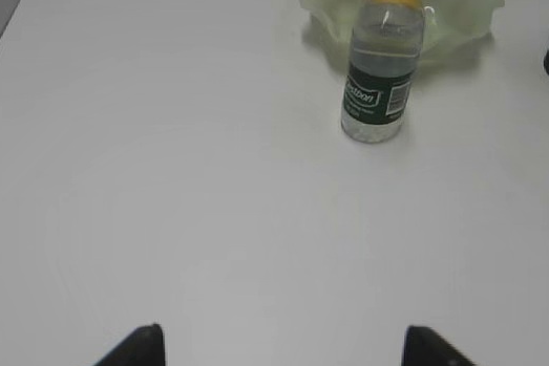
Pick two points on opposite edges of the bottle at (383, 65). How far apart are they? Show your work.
Actual size: about 5.3 cm
Endpoints: (350, 61), (414, 70)
Size in the image = sqrt((414 - 350)^2 + (70 - 61)^2) = 65 px
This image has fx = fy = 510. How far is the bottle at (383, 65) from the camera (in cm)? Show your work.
Depth = focal length * actual size / size in the image = 510 * 5.3 / 65 = 41.6 cm
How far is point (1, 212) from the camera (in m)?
0.43
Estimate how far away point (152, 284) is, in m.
0.39
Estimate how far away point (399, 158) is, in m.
0.48
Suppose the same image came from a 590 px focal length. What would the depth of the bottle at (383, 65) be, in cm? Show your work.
Depth = focal length * actual size / size in the image = 590 * 5.3 / 65 = 48.1 cm
